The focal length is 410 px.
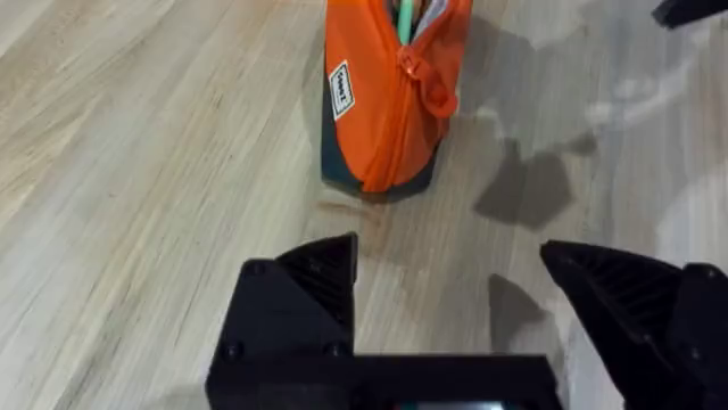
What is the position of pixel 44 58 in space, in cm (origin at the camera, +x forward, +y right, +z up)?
(32.6, -24.8, 11.8)

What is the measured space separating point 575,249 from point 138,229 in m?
0.262

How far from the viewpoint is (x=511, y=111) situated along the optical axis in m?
0.332

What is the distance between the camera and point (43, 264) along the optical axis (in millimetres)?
267

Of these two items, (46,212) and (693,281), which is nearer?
(693,281)

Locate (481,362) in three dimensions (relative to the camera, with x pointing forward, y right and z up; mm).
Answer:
(98, 29, -36)

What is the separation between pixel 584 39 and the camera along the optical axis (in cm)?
36.5

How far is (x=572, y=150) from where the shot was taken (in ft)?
1.054

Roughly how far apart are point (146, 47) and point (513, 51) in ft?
1.001

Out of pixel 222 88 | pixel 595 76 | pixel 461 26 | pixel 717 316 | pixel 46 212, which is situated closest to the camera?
pixel 717 316

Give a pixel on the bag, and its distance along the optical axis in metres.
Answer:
[381, 103], 0.234 metres

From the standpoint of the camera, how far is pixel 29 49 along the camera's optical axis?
32.8 cm

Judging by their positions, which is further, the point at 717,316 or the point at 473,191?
the point at 473,191

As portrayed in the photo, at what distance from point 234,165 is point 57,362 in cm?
16.1

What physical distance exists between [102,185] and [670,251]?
403 mm

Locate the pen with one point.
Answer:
(405, 11)

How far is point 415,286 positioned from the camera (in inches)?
10.80

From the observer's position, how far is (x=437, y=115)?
0.226 m

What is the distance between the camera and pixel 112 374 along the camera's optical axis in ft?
0.804
